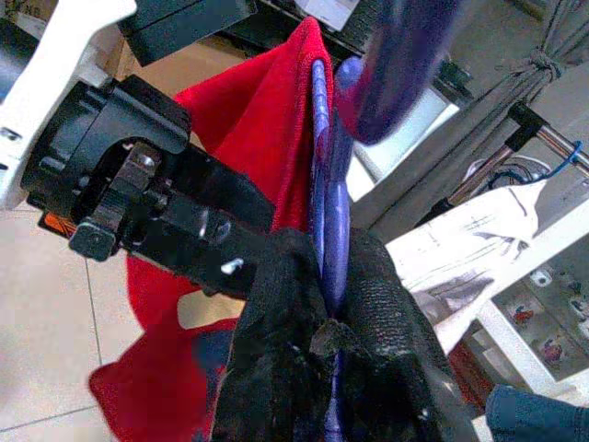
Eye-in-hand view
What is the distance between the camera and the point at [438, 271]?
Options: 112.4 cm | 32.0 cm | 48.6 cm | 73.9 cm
48.6 cm

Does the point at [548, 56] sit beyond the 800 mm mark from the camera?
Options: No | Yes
Yes

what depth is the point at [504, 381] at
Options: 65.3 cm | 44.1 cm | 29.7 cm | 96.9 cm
96.9 cm

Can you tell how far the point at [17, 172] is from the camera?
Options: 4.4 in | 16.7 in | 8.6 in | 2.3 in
4.4 in

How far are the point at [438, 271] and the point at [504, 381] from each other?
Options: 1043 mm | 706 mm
706 mm

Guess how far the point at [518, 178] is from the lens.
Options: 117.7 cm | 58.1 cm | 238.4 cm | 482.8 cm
58.1 cm

